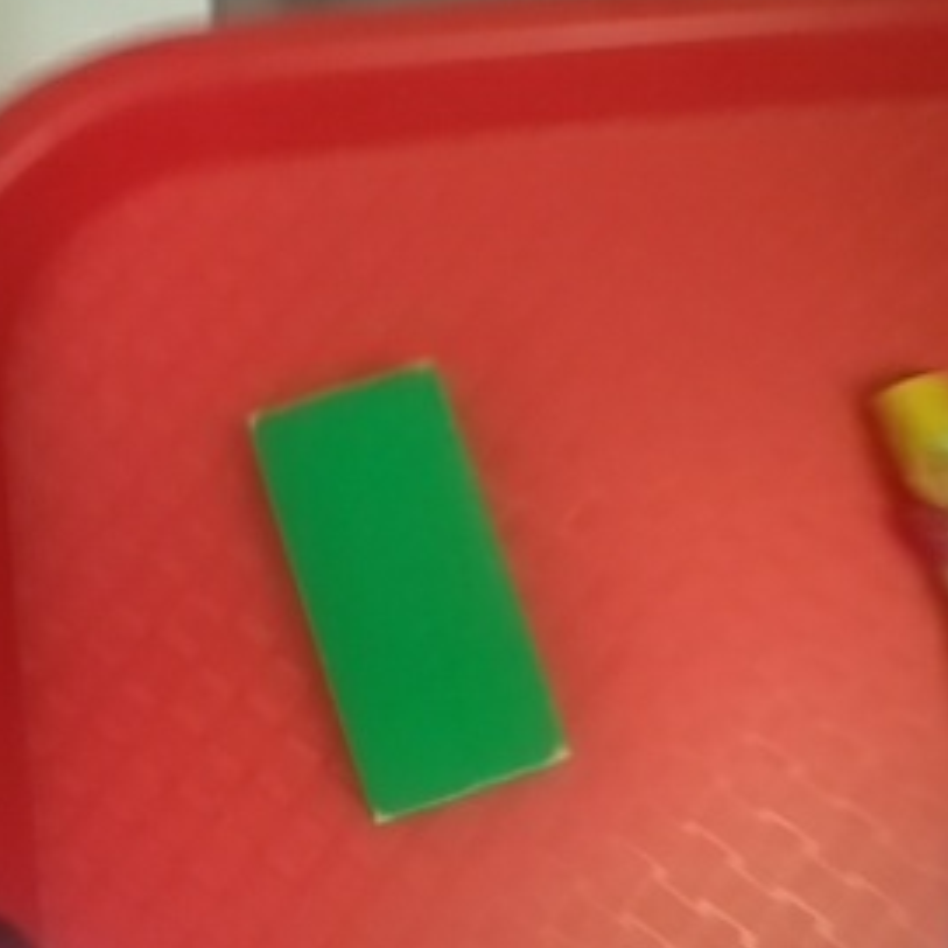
Question: Measure the width of the green block located at (439, 687) from the image. Roughly is fine. Tell me briefly.
Answer: Somewhere near 3 cm.

Question: In the real world, how long is the green block located at (439, 687)? Roughly is fine. Tell me briefly.
Answer: around 6 cm

Question: How far back from the lens is the green block located at (439, 687)? Roughly is fine. Tell me briefly.
Answer: 16 cm.

